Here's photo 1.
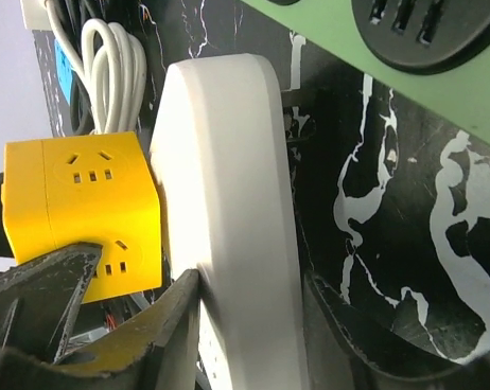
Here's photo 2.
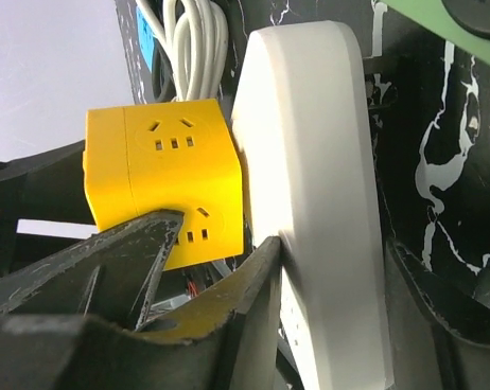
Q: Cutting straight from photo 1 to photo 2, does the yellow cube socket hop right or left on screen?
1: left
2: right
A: 2
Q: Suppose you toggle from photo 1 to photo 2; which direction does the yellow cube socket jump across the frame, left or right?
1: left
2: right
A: 2
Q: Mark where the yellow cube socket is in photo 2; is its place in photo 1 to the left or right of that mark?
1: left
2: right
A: 1
